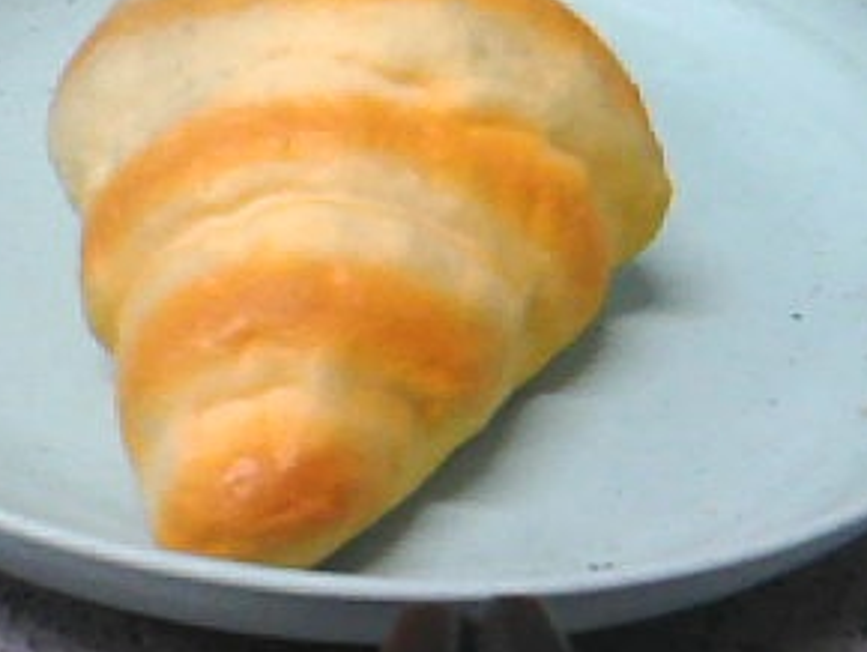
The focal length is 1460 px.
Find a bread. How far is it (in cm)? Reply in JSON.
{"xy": [339, 198], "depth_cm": 16.9}
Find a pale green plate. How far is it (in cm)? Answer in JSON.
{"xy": [835, 381], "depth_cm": 21.1}
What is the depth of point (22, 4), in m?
0.26
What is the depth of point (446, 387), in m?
0.17
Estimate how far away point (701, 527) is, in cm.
18.7
